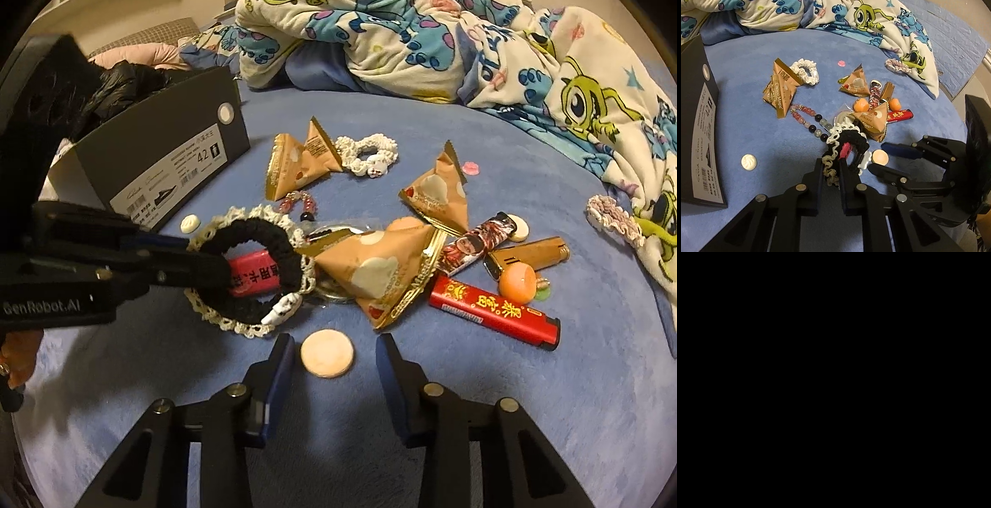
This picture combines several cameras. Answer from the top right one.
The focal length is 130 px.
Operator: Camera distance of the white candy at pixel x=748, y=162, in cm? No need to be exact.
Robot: 12 cm
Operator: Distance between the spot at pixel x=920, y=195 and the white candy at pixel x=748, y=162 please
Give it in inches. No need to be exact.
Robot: 7 in
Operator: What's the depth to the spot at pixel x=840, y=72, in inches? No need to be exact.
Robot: 10 in
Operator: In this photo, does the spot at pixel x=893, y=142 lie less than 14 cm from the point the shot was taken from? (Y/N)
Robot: N
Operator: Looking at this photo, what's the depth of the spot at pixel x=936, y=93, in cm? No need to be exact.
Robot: 30 cm
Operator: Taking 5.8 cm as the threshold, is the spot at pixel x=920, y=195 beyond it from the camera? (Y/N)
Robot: Y
